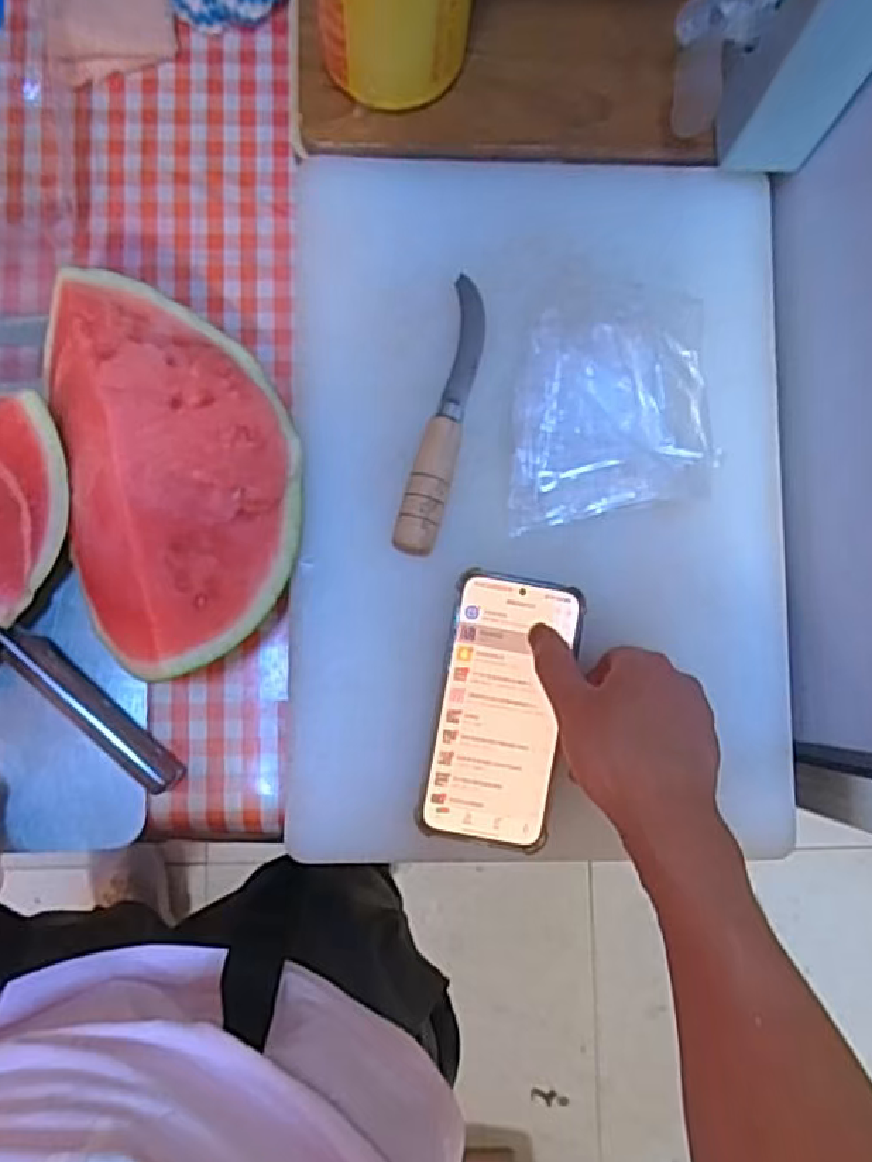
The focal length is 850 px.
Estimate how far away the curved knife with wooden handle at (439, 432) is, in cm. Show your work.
Endpoints: (478, 287), (410, 555)
Physical span ≈ 16.7 cm
Span in the image = √((478 − 410)² + (555 − 287)²) = 276 px
Distance from the camera = focal length × physical span / span in the image = 850 × 16.7 / 276 = 51.4 cm
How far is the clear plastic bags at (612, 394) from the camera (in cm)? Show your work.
Endpoints: (602, 282), (602, 516)
Physical span ≈ 14.3 cm
Span in the image = 516 − 282 = 234 px
Distance from the camera = focal length × physical span / span in the image = 850 × 14.3 / 234 = 51.9 cm
